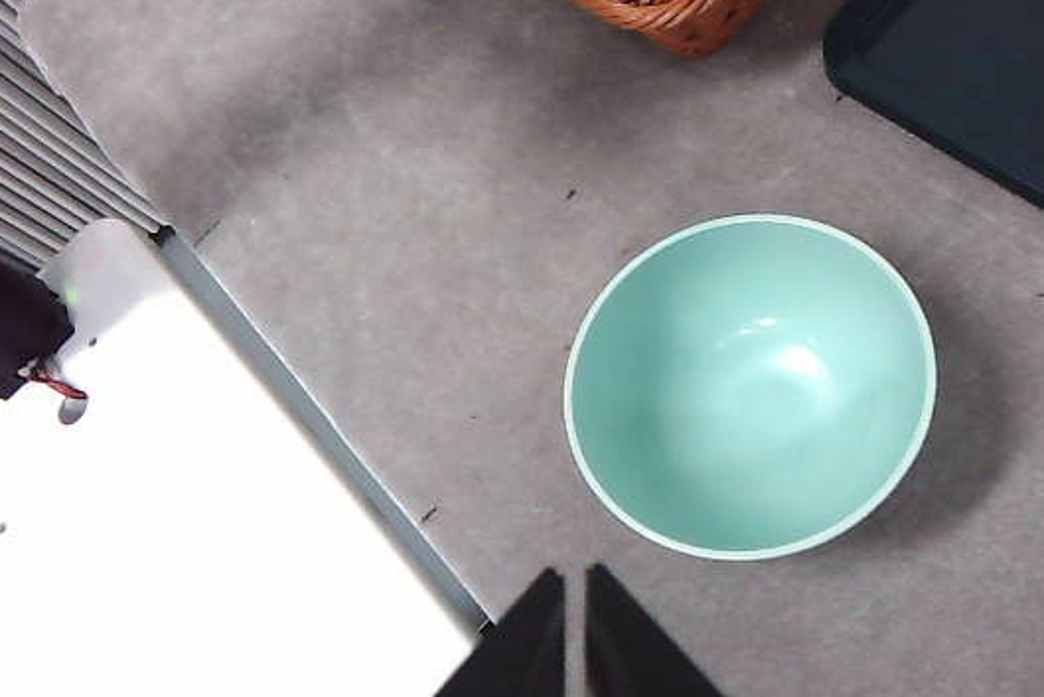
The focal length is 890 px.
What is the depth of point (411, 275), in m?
0.422
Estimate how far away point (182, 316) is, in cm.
46.3
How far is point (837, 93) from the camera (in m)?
0.378
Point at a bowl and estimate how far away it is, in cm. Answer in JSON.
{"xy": [748, 384], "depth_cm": 34.4}
